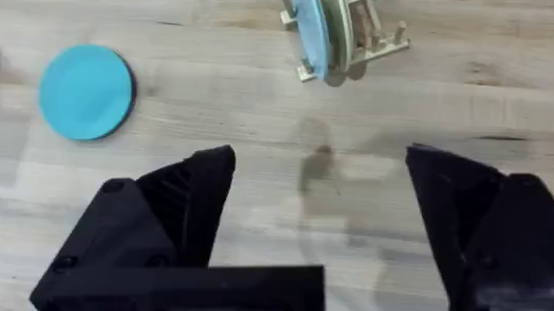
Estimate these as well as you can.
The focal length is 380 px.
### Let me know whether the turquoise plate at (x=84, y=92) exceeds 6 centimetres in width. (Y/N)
Y

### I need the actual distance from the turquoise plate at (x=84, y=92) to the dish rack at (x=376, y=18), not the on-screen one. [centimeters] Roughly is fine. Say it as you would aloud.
Thirty-six centimetres

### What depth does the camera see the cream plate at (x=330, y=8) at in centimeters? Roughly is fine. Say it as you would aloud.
Thirty-four centimetres

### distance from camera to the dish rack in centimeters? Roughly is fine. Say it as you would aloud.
Forty-three centimetres

